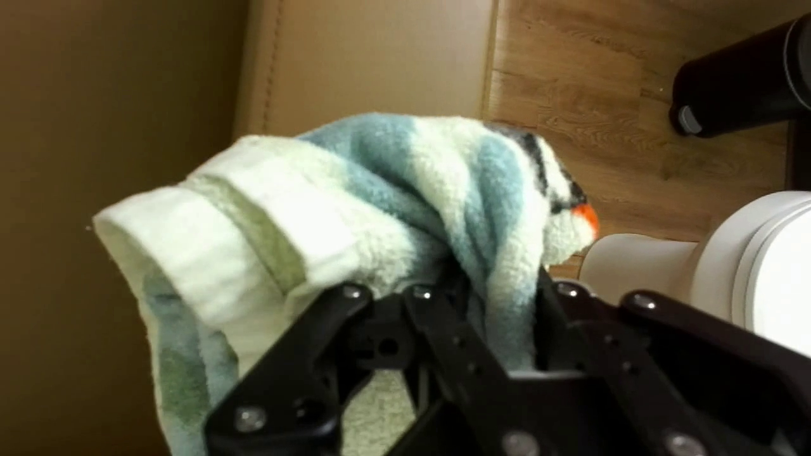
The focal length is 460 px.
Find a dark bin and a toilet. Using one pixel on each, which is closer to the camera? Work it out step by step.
Dark bin: pixel (740, 79), depth ≈ 101.3 cm
Toilet: pixel (779, 273), depth ≈ 62.3 cm
Compare the depths: 62.3 < 101.3
Closer: toilet
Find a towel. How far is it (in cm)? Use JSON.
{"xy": [379, 152], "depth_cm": 14.7}
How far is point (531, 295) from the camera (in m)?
0.134
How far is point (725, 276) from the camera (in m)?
0.649
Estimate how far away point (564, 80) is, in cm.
104.8
